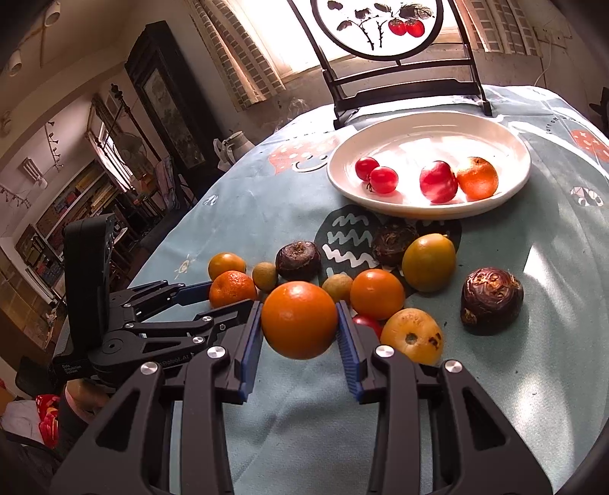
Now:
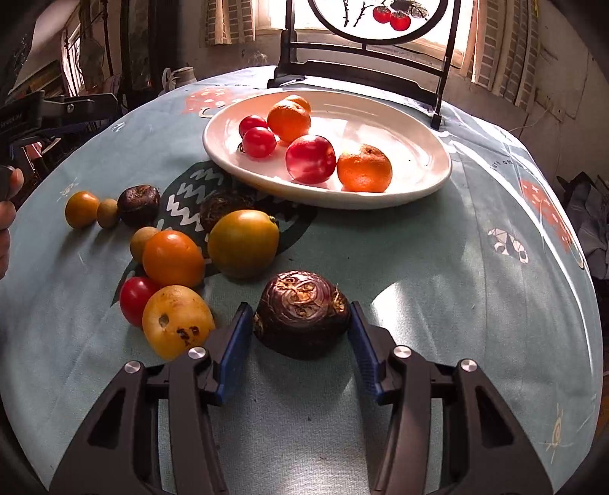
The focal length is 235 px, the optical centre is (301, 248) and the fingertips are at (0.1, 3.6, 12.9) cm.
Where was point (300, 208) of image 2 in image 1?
[447, 224]
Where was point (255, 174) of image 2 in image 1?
[406, 206]
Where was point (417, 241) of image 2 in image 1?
[532, 219]
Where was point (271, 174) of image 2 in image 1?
[410, 203]
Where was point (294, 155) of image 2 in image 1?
[428, 183]
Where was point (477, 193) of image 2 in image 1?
[549, 162]
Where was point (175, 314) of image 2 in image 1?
[421, 329]
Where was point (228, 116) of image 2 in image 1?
[341, 164]
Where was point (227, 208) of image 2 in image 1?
[400, 240]
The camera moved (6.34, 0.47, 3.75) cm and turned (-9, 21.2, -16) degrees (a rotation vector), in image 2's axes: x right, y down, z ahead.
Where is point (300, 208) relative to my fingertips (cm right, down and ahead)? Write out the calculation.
Same point in image 1: (447, 224)
Lens distortion: too large to triangulate
Estimated depth: about 17.2 cm
Right of the camera = (x - centre x) * depth / focal length = (300 - 301) * 17.2 / 235 = -0.1 cm
Down from the camera = (y - centre y) * depth / focal length = (208 - 248) * 17.2 / 235 = -2.9 cm
From the fingertips = (right, down, depth) - fingertips = (-0.1, -2.9, 17.2) - (0.1, 3.6, 12.9) = (-0.2, -6.5, 4.3) cm
Between the fingers? no
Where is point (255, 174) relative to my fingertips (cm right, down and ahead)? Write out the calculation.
Same point in image 1: (406, 206)
Lens distortion: too large to triangulate
Estimated depth: about 14.4 cm
Right of the camera: about -3.0 cm
Down from the camera: about -4.7 cm
From the fingertips = (right, down, depth) - fingertips = (-3.0, -4.7, 14.4) - (0.1, 3.6, 12.9) = (-3.1, -8.3, 1.5) cm
Between the fingers? no
